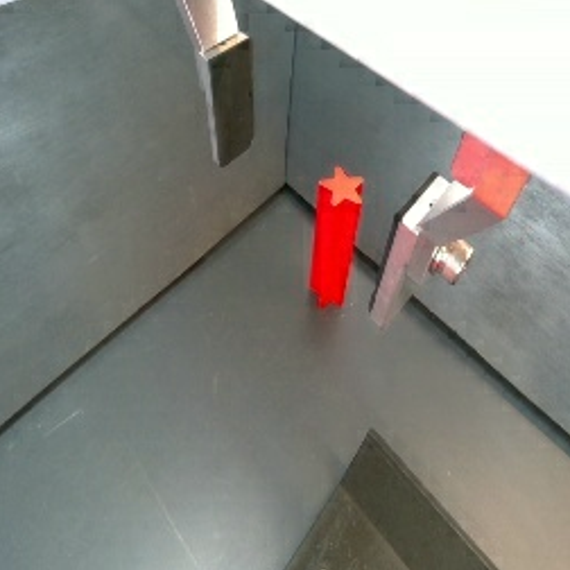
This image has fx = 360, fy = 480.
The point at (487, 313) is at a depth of 0.309 m.
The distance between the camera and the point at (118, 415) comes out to 0.289 m.
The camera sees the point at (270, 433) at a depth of 0.286 m.
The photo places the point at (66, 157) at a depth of 0.293 m.
